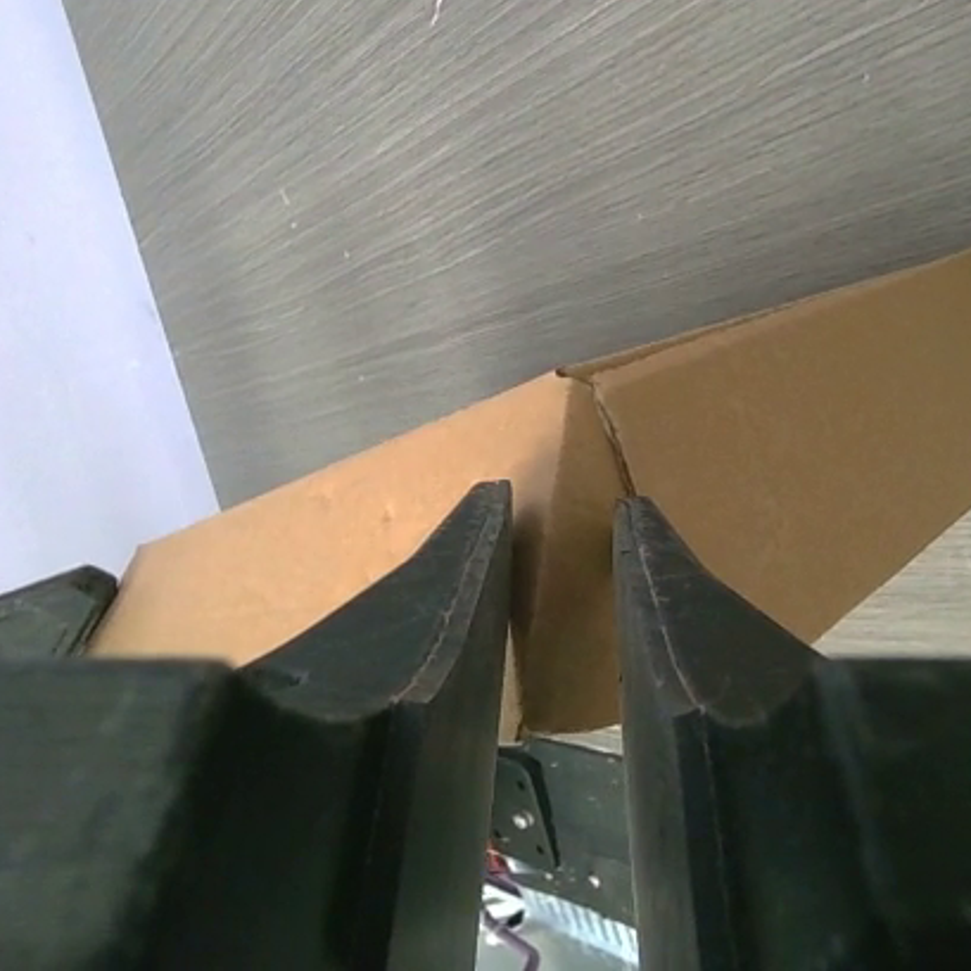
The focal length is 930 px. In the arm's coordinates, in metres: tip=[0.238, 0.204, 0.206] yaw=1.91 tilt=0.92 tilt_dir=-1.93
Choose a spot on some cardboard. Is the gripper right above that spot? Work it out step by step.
Cardboard: pixel (815, 435)
Where the gripper would land: (943, 348)
Offset right in the image ≈ 0.008 m (measured parallel to the ground, though from here the point appears left of the landing spot)
Offset up in the image ≈ -0.001 m
Image right, in the arm's axes = (cos(yaw), sin(yaw)) = (cos(1.91), sin(1.91)) = (-0.333, 0.943)
Image up, in the arm's axes = (-sin(yaw), cos(yaw)) = (-0.943, -0.333)
Move = offset right × image right + offset up × image up = 0.008 × (-0.333, 0.943) + (-0.001) × (-0.943, -0.333) = (-0.002, 0.008) m
Goal = tip + move = (0.238, 0.204) + (-0.002, 0.008) = (0.236, 0.212) m
Length of the move = √((-0.002)² + 0.008²) = 0.008 m
Lined up (within 0.02 m)? 0.008 < 0.02, so yes
